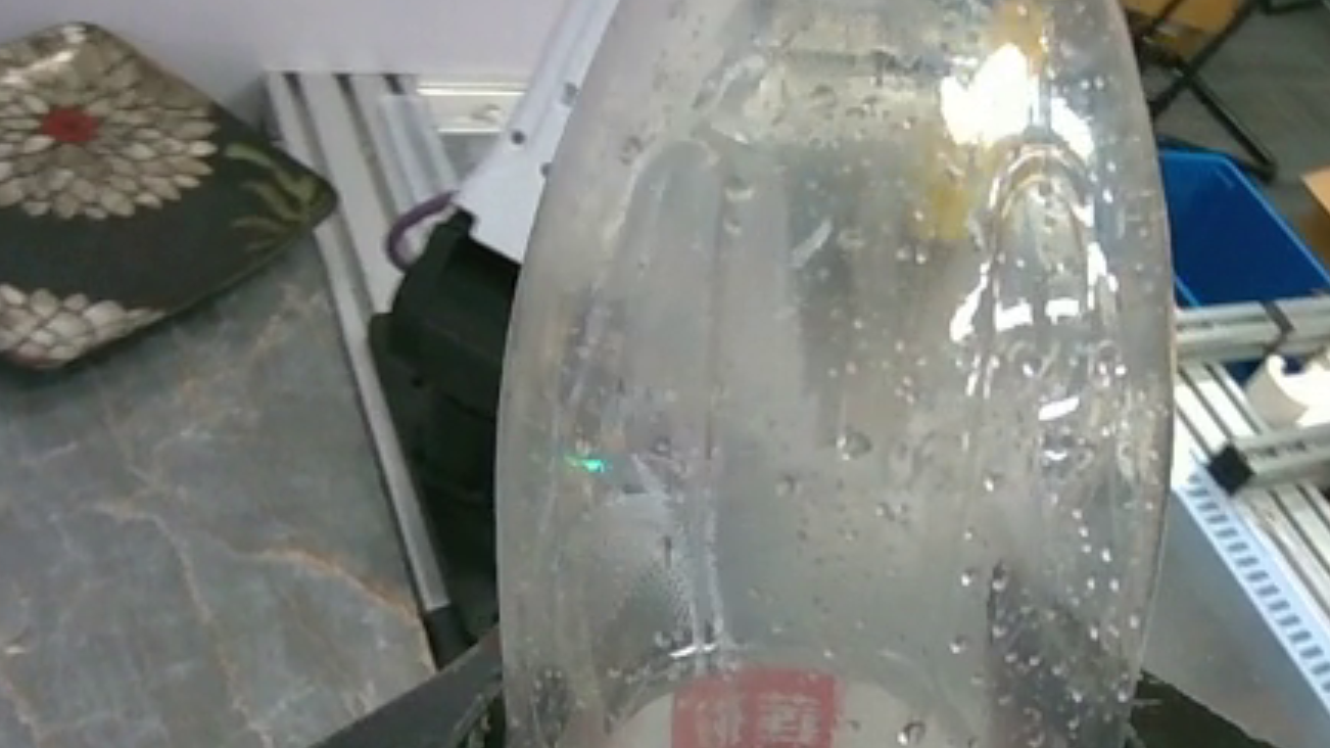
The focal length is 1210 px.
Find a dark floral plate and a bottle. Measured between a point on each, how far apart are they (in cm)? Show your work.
Dark floral plate: pixel (50, 191), depth ~ 59.2 cm
Bottle: pixel (835, 433), depth ~ 7.9 cm
Offset in the image plane ~ 40.2 cm
Depth offset = 59.2 - 7.9 = 51.3 cm
Distance = sqrt(offset in the image plane**2 + depth offset**2) = sqrt(40.2**2 + 51.3**2) = 65.2 cm
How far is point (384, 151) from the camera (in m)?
0.707
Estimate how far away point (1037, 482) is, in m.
0.083
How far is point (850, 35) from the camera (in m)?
0.080
